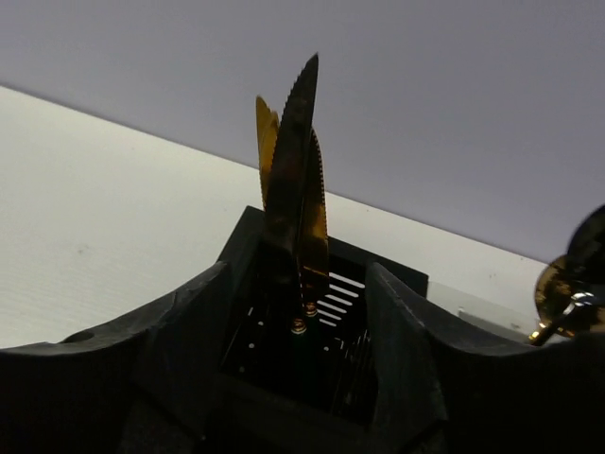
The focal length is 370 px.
**Question:** Along the viewing direction, how far away is the standing knives at 295,189?
**Answer:** Roughly 16.7 cm

